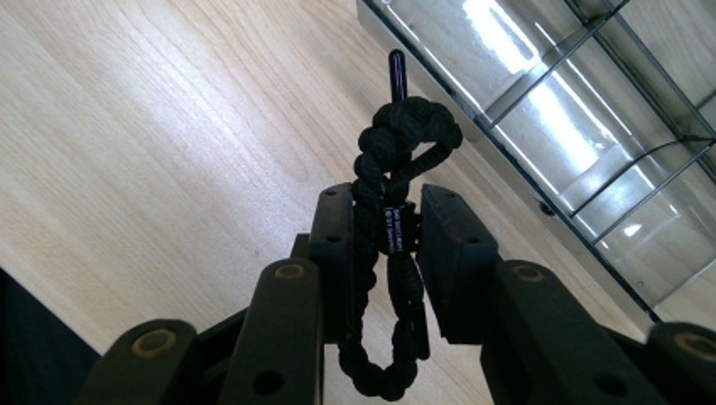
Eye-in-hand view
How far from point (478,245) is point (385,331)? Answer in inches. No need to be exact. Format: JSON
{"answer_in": 5}

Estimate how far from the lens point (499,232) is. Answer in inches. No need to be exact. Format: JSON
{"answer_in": 6}

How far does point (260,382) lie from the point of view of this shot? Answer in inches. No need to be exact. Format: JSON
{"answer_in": 2}

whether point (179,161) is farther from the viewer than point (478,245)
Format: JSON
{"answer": true}

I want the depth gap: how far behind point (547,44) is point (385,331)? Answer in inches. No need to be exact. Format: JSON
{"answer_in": 1}

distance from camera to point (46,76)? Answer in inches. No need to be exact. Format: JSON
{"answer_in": 6}

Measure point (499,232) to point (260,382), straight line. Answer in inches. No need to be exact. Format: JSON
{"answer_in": 5}

